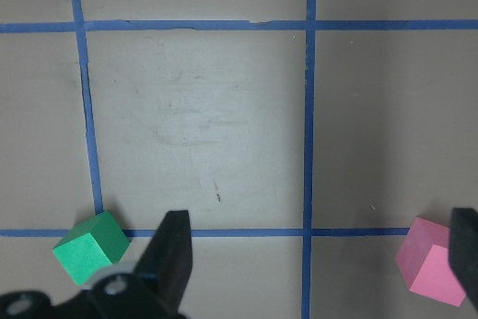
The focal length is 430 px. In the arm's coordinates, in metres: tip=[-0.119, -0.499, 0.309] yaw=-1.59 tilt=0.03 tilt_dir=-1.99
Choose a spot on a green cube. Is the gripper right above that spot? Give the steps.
Green cube: pixel (95, 243)
Where the gripper would land: (297, 87)
Error right in the image ≈ -0.215 m
Error up in the image ≈ -0.154 m
Image right, in the arm's axes = (cos(yaw), sin(yaw)) = (cos(-1.59), sin(-1.59)) = (-0.019, -1.000)
Image up, in the arm's axes = (-sin(yaw), cos(yaw)) = (1.000, -0.019)
Move = error right × image right + error up × image up = -0.215 × (-0.019, -1.000) + (-0.154) × (1.000, -0.019) = (-0.150, 0.218) m
New position = tip + move = (-0.119, -0.499) + (-0.150, 0.218) = (-0.269, -0.281) m
Distance to move = √((-0.150)² + 0.218²) = 0.265 m
Lined up (within 0.02 m)? 0.265 ≥ 0.02, so no
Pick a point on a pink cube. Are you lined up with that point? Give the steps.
Pink cube: pixel (423, 255)
Where the gripper would land: (297, 87)
Error right in the image ≈ 0.128 m
Error up in the image ≈ -0.174 m
Image right, in the arm's axes = (cos(yaw), sin(yaw)) = (cos(-1.59), sin(-1.59)) = (-0.019, -1.000)
Image up, in the arm's axes = (-sin(yaw), cos(yaw)) = (1.000, -0.019)
Move = error right × image right + error up × image up = 0.128 × (-0.019, -1.000) + (-0.174) × (1.000, -0.019) = (-0.176, -0.125) m
New position = tip + move = (-0.119, -0.499) + (-0.176, -0.125) = (-0.295, -0.624) m
Distance to move = √((-0.176)² + (-0.125)²) = 0.216 m
Lined up (within 0.02 m)? 0.216 ≥ 0.02, so no
